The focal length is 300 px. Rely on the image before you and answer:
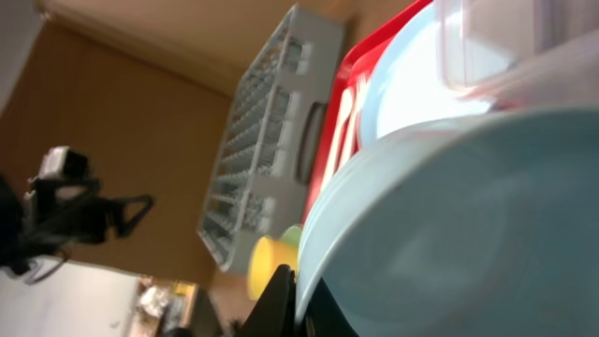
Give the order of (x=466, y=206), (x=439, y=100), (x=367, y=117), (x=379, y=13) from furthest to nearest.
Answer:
1. (x=379, y=13)
2. (x=367, y=117)
3. (x=439, y=100)
4. (x=466, y=206)

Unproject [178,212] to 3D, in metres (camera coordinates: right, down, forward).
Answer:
(-0.399, 0.151, 1.021)

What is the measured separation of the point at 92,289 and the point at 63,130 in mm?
2136

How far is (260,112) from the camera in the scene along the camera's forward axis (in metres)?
0.713

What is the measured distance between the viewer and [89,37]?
3.217 ft

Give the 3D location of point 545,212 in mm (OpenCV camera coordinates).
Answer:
(94, 17, 114)

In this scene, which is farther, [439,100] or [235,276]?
[235,276]

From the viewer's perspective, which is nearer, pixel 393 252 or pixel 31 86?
pixel 393 252

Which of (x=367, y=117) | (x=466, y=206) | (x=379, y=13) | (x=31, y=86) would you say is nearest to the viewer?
(x=466, y=206)

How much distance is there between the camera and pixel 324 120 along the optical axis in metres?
0.534

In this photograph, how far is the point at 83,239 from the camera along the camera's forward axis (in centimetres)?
40.8

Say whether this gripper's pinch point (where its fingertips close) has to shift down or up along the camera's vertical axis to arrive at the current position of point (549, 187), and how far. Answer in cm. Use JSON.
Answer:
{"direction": "up", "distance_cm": 2.7}

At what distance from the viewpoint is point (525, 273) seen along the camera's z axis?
0.122 metres

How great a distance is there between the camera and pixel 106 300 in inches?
98.66

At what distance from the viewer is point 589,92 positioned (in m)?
0.144

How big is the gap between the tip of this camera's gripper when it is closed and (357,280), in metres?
0.046

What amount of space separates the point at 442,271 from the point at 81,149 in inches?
43.49

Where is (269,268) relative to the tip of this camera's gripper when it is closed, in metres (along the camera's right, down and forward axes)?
(-0.033, 0.085, 0.266)

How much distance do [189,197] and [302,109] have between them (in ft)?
2.197

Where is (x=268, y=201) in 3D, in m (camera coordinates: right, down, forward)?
(-0.047, 0.056, 0.497)

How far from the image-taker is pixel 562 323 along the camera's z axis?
11.5 cm

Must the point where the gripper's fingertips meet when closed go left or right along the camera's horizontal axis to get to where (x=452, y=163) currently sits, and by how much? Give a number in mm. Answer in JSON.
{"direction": "right", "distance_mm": 59}

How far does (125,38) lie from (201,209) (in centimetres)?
63.2

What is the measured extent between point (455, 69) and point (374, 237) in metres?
0.222

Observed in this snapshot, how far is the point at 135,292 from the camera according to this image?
2.572 m

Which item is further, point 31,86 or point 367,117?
point 31,86

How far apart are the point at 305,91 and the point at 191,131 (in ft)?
2.153
